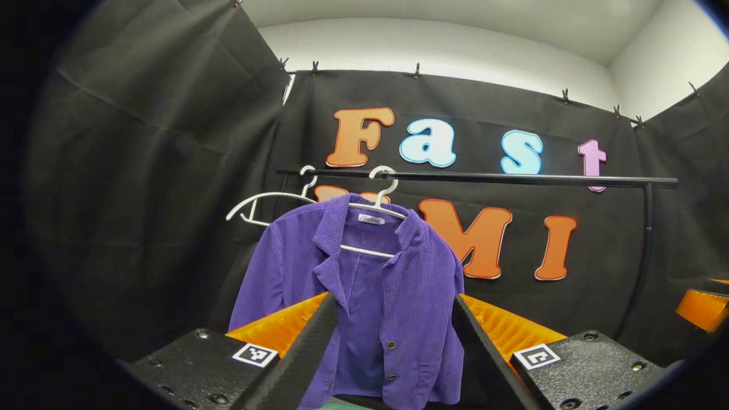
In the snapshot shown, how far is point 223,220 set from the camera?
907 mm

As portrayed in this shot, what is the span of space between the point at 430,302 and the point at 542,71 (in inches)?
90.20

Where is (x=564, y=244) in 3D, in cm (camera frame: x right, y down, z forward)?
(74.7, 20.1, 71.2)

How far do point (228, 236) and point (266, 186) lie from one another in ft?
1.123

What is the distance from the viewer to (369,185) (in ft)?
3.250

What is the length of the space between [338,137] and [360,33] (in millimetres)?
1646

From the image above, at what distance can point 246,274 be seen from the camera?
457 mm

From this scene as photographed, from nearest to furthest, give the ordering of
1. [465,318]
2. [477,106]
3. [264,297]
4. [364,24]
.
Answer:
1. [465,318]
2. [264,297]
3. [477,106]
4. [364,24]

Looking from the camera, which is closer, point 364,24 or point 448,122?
point 448,122

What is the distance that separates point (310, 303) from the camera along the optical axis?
0.479 feet

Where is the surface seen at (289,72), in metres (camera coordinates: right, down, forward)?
(-0.470, -0.852, 1.214)

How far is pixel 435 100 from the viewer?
0.978 metres

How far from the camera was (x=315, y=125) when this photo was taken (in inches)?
43.81

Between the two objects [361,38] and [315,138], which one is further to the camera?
[361,38]

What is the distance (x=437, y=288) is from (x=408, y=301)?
0.224 ft

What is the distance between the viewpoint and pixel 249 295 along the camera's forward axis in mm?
440

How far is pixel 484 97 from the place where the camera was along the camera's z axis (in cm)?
91.9

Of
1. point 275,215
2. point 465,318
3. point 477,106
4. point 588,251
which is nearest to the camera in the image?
point 465,318

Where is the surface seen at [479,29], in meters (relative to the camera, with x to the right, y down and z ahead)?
(1.028, -1.881, 1.594)

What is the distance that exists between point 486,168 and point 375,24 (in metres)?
2.049

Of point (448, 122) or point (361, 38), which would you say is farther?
point (361, 38)

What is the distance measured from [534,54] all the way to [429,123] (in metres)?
1.760

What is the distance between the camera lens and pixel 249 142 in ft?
3.322
